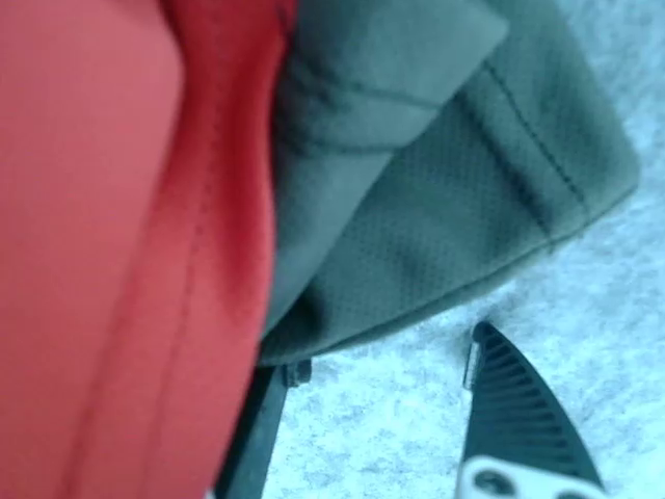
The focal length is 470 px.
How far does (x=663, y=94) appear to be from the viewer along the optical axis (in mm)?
86

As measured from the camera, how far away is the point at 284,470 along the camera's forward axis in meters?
0.173

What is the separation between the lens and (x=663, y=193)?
0.098 meters
